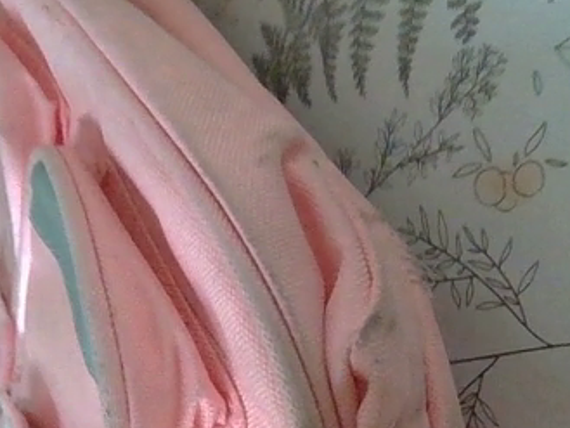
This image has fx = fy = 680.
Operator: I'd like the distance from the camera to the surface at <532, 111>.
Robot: 150 millimeters, roughly.
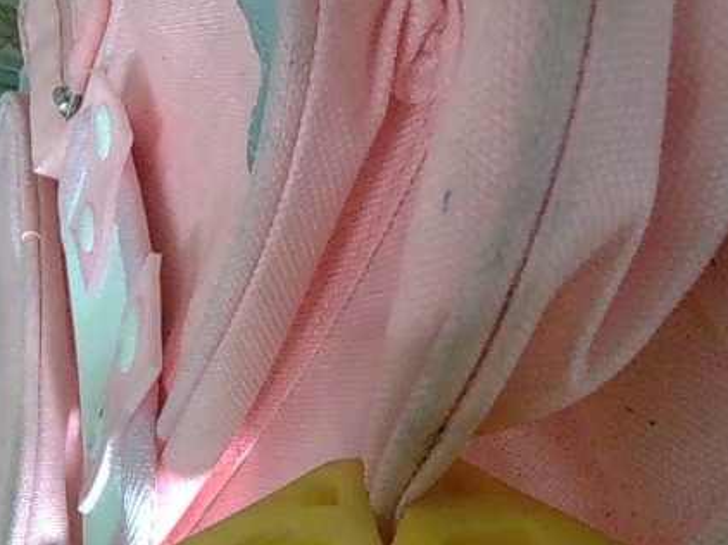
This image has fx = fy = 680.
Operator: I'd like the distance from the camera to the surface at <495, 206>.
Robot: 63 millimeters, roughly.
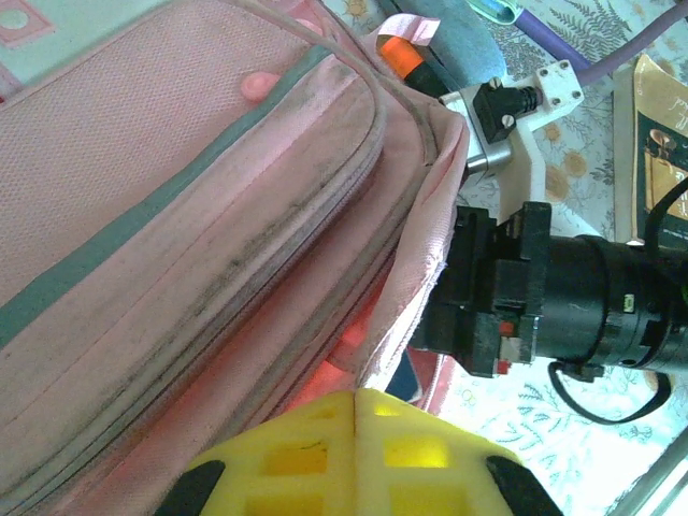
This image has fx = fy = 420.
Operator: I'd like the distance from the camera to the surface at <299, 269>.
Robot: 163 millimeters, roughly.
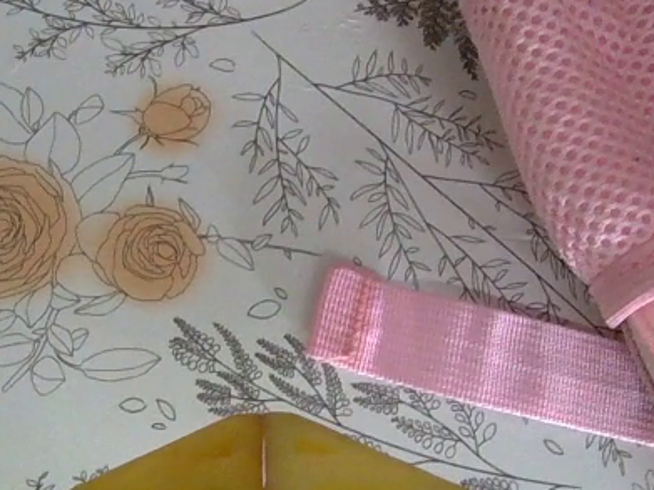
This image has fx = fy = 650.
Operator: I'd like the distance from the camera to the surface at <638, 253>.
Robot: 144 millimeters, roughly.
